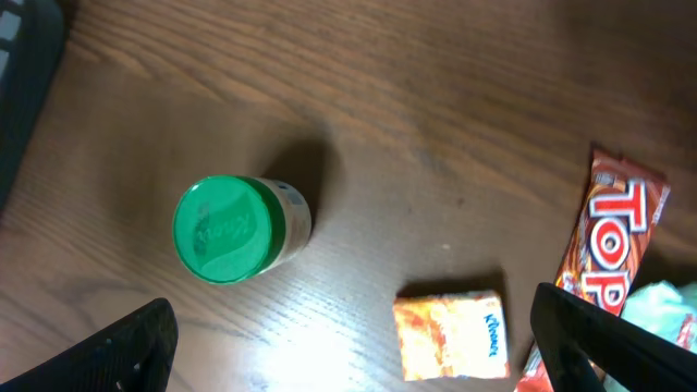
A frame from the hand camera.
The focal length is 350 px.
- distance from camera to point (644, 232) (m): 0.222
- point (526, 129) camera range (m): 0.256
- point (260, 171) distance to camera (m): 0.294
